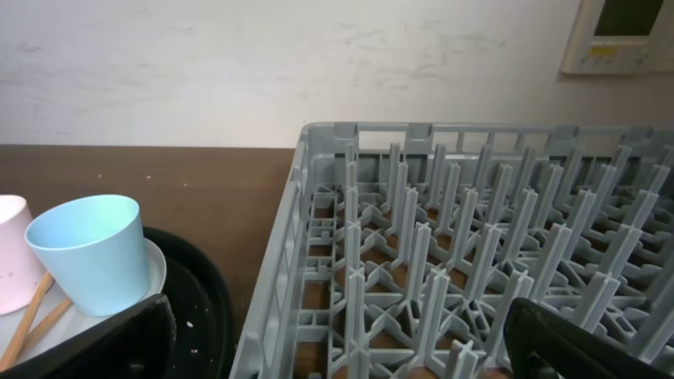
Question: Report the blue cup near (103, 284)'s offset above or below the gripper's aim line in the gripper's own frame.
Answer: The up/down move of the end effector in its own frame that lines it up with the blue cup near (103, 284) is 11.1 cm down.

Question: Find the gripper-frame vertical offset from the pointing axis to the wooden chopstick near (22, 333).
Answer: In the gripper's own frame, the vertical correction needed to align with the wooden chopstick near (22, 333) is 12.8 cm down.

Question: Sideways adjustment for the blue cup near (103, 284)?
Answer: Approximately 18.5 cm left.

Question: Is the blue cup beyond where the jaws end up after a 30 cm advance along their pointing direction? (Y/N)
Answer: N.

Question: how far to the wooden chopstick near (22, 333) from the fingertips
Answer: The fingertips are 28.3 cm from the wooden chopstick near (22, 333).

